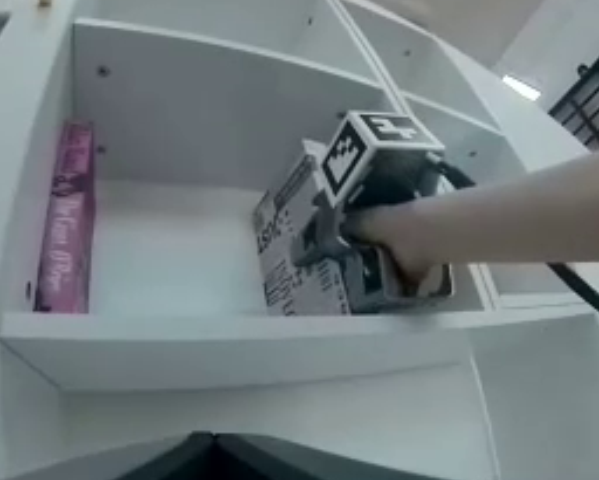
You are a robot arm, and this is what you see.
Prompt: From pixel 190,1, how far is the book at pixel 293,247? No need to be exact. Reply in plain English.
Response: It comes to 504mm.

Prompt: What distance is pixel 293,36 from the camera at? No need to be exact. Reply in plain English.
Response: 678mm or so.

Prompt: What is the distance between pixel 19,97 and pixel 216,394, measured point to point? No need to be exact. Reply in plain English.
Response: It comes to 385mm.

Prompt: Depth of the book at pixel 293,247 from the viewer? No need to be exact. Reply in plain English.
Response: I'd say 416mm.

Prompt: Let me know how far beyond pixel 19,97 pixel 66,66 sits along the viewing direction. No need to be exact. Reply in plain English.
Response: Close to 89mm.

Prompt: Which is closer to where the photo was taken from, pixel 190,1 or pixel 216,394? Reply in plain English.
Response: The nearer one is pixel 216,394.

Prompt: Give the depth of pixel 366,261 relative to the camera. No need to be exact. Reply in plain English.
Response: About 302mm from the camera.

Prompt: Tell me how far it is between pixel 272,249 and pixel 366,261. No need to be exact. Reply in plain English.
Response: 220mm or so.

